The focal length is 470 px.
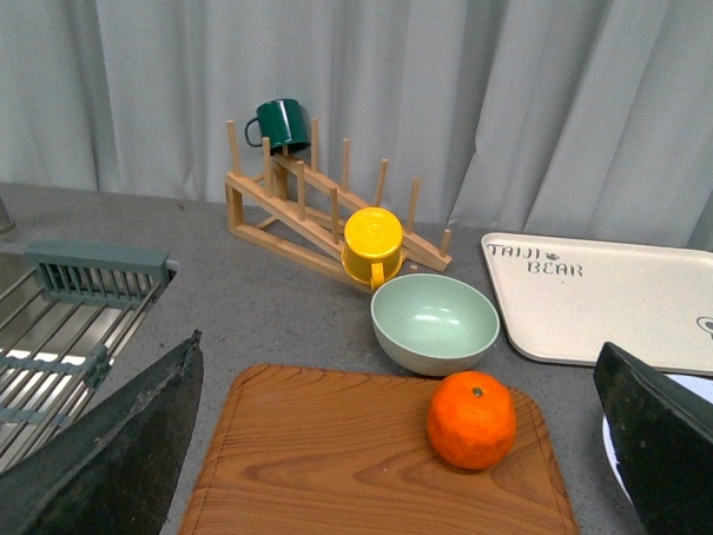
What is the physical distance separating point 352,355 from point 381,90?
1.301ft

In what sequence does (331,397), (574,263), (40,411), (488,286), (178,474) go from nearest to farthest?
(178,474)
(331,397)
(40,411)
(488,286)
(574,263)

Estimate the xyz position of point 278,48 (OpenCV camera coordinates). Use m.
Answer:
(-0.112, -0.315, 0.676)

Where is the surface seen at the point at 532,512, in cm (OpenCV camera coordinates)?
(14.0, 19.5, 37.2)

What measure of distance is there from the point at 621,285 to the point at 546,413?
29.7cm

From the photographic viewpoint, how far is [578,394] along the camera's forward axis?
0.497m

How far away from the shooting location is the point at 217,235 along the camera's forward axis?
71.9cm

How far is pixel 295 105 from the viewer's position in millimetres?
702

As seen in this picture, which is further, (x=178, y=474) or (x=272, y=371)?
(x=272, y=371)

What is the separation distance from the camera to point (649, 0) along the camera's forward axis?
1.918 ft

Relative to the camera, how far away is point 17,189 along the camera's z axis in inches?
31.75

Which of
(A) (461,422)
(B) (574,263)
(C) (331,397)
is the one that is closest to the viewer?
(A) (461,422)

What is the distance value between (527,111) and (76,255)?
26.34 inches

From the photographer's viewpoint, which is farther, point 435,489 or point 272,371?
point 272,371

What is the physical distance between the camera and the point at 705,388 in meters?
0.468

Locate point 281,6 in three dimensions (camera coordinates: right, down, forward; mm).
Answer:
(-104, -360, 646)

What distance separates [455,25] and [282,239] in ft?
1.234

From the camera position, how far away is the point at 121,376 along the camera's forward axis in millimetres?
477

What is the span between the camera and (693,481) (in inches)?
2.90

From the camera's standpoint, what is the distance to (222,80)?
702 mm

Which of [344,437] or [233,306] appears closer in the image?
[344,437]

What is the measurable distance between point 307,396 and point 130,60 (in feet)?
1.852

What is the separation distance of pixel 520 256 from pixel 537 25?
0.316 meters
